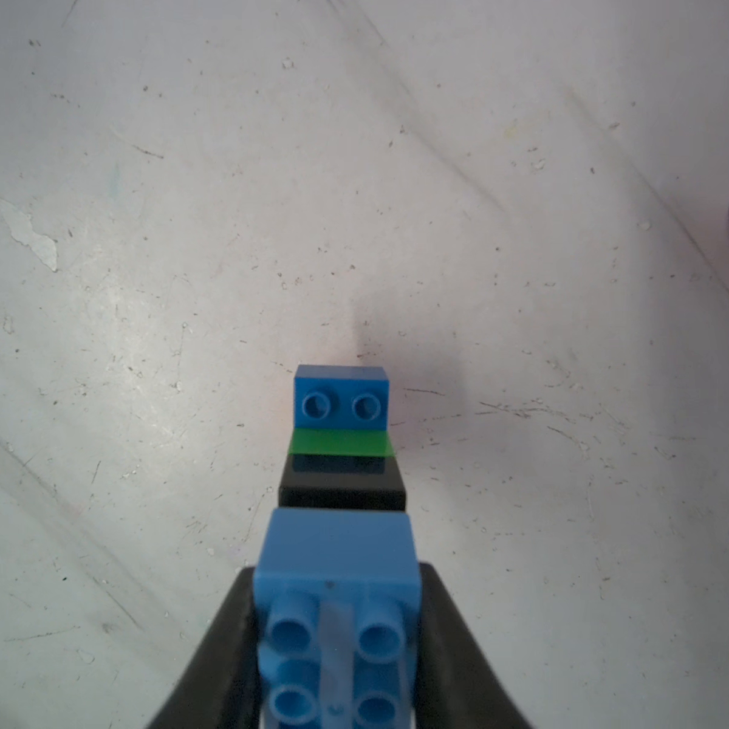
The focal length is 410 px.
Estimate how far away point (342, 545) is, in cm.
8.5
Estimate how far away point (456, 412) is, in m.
0.20
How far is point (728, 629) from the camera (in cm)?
22.4
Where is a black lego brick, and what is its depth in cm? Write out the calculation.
Position in the image: (324, 482)
Edge pixels: (281, 480), (403, 484)
Apparent span = √((403 - 281)² + (484 - 480)²) = 122 px
True span ≈ 3.2 cm
Depth = focal length × true span / apparent span = 410 × 3.2 / 122 = 10.8 cm
